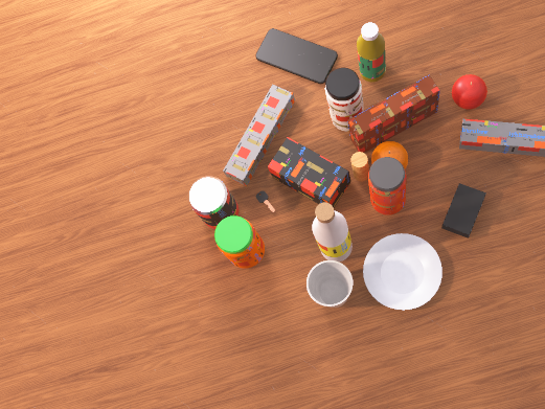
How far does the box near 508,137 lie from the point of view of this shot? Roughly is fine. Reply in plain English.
Looks like 1.4 m.
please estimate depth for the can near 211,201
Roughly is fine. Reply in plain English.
Approximately 1.3 m.
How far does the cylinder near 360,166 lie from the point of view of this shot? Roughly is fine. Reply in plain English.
Roughly 1.4 m.
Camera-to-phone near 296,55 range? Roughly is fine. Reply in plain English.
Maybe 1.5 m.
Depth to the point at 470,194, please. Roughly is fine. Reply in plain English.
The depth is 1.4 m.
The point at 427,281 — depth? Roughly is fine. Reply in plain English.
It's about 1.3 m away.
